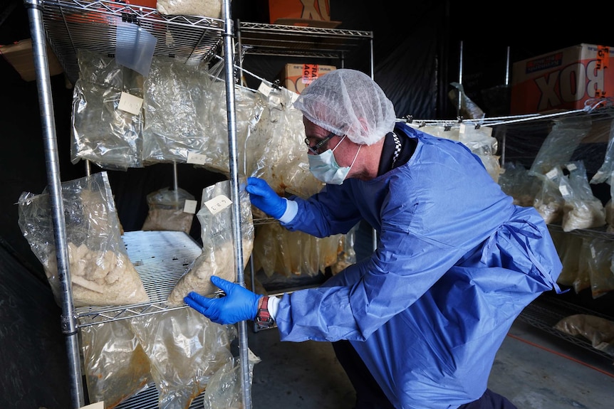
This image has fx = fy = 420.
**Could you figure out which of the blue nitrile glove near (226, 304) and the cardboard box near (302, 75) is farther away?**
The cardboard box.

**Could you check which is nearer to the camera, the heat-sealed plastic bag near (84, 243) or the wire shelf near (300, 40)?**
The heat-sealed plastic bag.

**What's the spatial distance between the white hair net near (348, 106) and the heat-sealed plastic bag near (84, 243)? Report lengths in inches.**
Roughly 26.2 inches.

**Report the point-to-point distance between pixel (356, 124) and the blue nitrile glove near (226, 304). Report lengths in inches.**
Roughly 20.0 inches.

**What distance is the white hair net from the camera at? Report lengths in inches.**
Roughly 38.3 inches.

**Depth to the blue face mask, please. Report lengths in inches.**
Roughly 40.9 inches.

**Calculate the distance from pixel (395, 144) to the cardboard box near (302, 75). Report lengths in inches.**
Roughly 36.2 inches.

